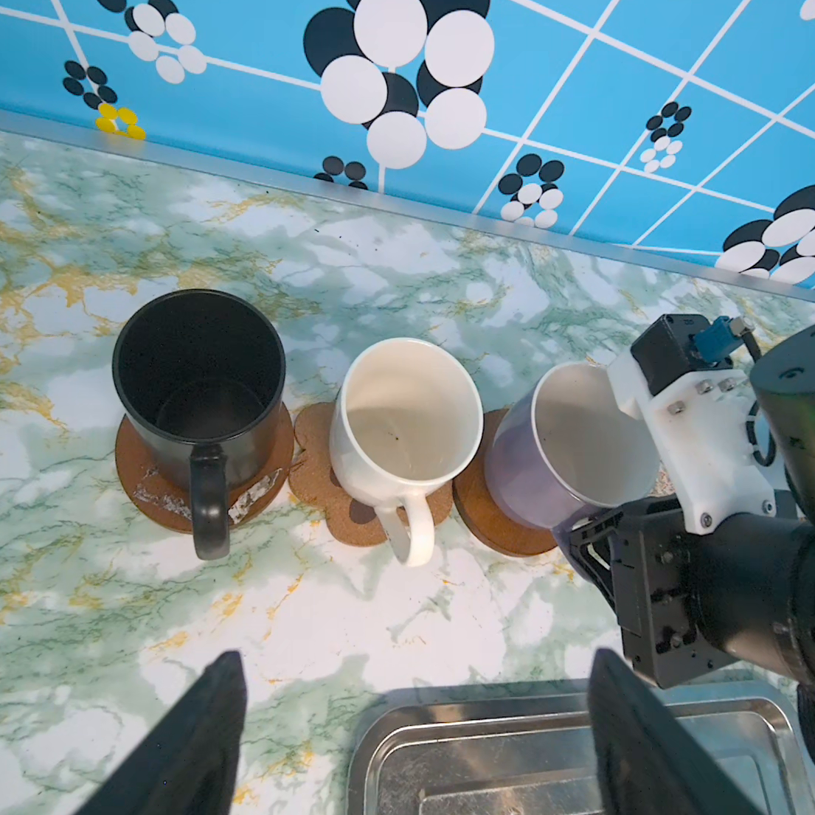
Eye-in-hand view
the black mug at column 200, row 356 sideways distance from gripper ... 12.9 centimeters left
end effector tip to the brown disc at column 160, row 498 distance ... 26.3 centimeters
camera depth of the black mug at column 200, row 356 ... 30.9 centimeters
